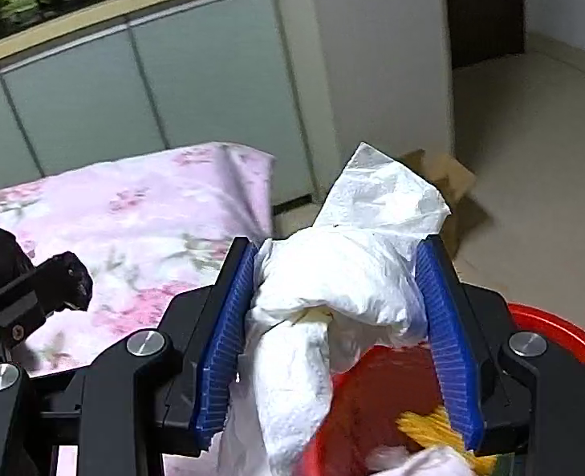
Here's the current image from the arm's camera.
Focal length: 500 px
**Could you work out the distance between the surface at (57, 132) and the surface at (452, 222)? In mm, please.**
approx. 1039 mm

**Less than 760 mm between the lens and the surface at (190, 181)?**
yes

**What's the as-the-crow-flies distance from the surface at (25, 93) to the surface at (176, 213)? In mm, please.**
approx. 893 mm

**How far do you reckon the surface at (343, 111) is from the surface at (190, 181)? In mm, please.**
approx. 657 mm

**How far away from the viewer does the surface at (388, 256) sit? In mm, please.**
approx. 114 mm

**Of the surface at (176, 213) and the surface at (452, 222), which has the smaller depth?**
the surface at (176, 213)

